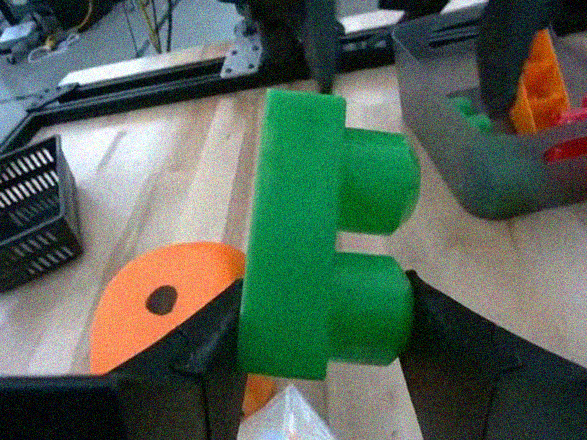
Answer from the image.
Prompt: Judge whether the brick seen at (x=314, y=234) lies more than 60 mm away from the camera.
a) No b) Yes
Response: b) Yes

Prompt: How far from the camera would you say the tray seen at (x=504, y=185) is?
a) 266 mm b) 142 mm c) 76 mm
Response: a) 266 mm

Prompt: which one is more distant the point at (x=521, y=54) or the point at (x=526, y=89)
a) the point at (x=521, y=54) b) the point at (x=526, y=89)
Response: b) the point at (x=526, y=89)

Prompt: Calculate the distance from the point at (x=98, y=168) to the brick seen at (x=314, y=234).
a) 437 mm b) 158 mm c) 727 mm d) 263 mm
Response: a) 437 mm

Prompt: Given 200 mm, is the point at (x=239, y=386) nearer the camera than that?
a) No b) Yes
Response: b) Yes

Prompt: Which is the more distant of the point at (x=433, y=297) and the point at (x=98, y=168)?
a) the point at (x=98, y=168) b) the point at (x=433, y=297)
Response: a) the point at (x=98, y=168)

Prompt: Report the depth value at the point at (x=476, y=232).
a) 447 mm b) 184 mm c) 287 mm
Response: c) 287 mm

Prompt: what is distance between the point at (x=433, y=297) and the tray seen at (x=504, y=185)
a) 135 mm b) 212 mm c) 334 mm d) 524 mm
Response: b) 212 mm

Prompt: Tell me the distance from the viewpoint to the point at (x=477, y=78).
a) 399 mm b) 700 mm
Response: a) 399 mm

